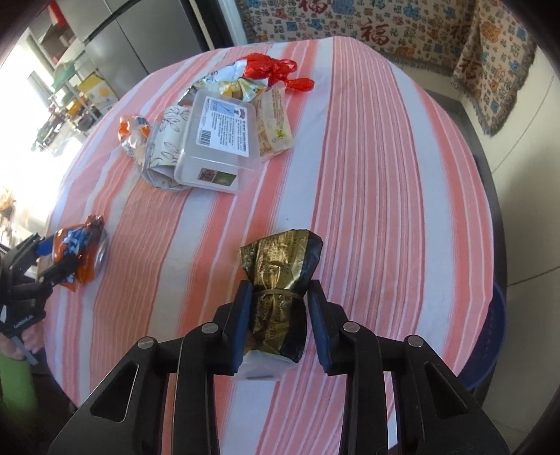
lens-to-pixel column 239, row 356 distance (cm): 7.1
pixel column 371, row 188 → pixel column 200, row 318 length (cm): 15.3
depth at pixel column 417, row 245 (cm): 12.5
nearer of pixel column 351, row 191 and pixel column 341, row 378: pixel column 341, row 378
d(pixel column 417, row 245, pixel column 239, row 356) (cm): 12.7
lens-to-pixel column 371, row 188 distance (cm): 14.7
